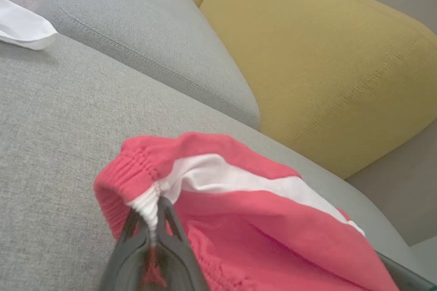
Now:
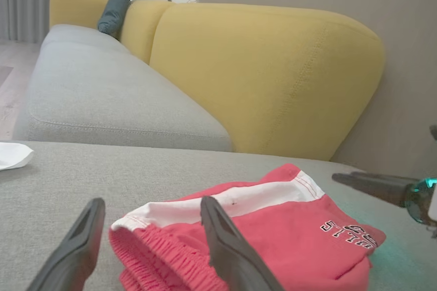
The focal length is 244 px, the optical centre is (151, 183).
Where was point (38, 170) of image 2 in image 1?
[55, 62]
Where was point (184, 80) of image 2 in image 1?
[231, 41]
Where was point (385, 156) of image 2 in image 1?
[398, 197]
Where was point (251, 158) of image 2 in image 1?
[284, 148]
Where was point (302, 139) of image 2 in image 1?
[330, 149]
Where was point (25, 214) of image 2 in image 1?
[28, 107]
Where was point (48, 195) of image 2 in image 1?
[62, 96]
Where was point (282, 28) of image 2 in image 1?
[368, 21]
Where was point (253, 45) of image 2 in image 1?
[328, 28]
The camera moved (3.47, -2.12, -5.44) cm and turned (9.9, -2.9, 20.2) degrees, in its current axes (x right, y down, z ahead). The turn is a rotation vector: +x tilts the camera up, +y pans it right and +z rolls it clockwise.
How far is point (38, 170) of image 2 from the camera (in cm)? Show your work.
Match in image 1: (55, 62)
Lens distortion: small
With the camera's turn undone = (55, 62) rotated by (-9.9, 2.9, -20.2) degrees = (48, 146)
Shift in y = 146 - 170 = -24 px
Pixels from centre = 146 - 183 = -37 px
Depth = (focal length · move down - pixels from centre · move ahead) / shift = (244 · (-2.12) - (-37) · (-5.44)) / (-24) = (-517.28 - 201.28) / (-24) = -718.56 / (-24) = 29.9 cm
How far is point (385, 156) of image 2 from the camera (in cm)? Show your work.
Match in image 1: (398, 197)
Lens distortion: too large to triangulate
Depth ≈ 63.4 cm
